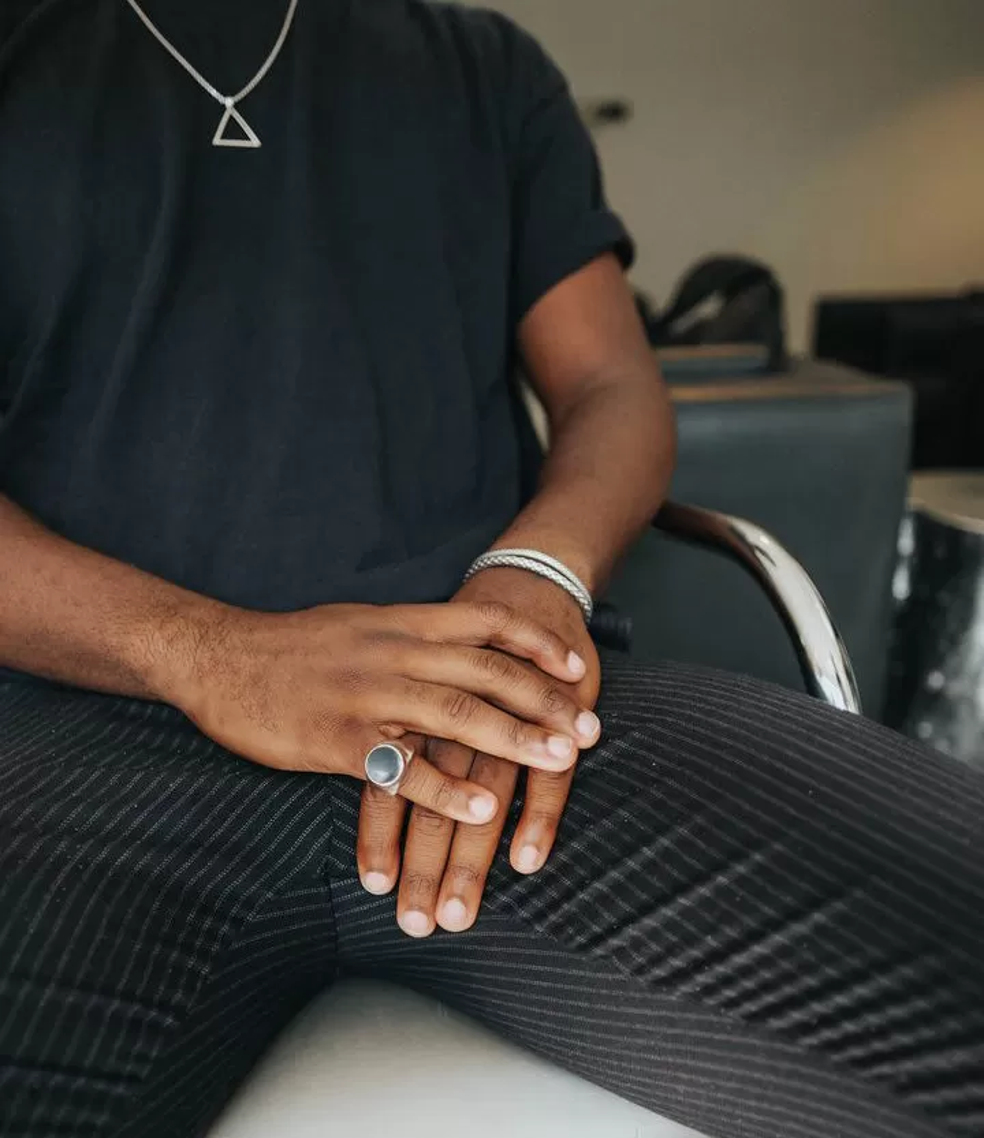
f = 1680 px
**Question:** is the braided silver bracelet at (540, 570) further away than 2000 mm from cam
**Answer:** no

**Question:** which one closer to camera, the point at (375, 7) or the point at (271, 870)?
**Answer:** The point at (271, 870), I think.

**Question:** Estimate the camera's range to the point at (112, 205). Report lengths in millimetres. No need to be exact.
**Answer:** The point at (112, 205) sits about 904 mm away.

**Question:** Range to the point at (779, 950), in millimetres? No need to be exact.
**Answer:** That's 733 mm.

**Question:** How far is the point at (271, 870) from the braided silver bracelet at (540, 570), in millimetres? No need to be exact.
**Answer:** Roughly 220 mm in a straight line.

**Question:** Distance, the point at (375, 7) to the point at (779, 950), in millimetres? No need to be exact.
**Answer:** Best guess: 593 mm.

